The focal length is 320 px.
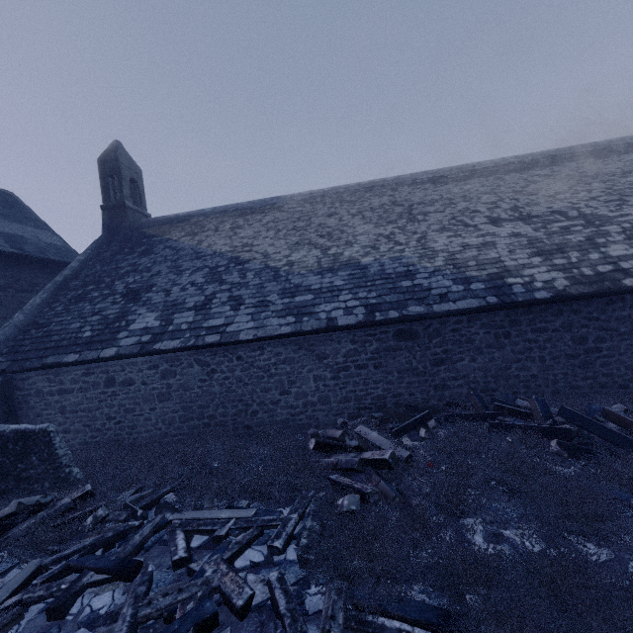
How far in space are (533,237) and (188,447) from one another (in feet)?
37.4

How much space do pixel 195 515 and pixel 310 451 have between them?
8.02 feet

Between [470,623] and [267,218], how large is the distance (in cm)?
1332

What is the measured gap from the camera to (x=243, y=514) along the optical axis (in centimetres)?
496

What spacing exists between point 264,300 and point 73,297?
24.5 ft

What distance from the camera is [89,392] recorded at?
909 cm

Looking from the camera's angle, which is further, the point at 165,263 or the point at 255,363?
the point at 165,263

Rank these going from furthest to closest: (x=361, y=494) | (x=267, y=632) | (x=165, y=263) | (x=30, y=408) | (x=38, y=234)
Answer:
1. (x=38, y=234)
2. (x=165, y=263)
3. (x=30, y=408)
4. (x=361, y=494)
5. (x=267, y=632)

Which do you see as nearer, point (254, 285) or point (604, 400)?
point (604, 400)

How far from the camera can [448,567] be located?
3.48 m

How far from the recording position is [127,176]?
603 inches

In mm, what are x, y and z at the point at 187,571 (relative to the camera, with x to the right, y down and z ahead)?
(-1669, 3294, 4094)

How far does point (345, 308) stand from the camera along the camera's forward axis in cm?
864

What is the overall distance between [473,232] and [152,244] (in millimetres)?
12428

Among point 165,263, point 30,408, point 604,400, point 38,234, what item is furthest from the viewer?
point 38,234

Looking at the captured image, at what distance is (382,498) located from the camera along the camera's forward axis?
188 inches

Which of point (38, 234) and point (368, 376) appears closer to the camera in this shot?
point (368, 376)

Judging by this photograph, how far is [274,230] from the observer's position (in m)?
12.5

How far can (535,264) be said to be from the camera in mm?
8633

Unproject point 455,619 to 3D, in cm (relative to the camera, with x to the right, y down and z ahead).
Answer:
(126, 275, 287)

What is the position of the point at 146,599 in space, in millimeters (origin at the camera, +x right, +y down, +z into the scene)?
(-1905, 3183, 3555)

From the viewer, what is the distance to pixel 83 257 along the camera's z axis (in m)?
13.3

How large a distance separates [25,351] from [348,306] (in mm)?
9855
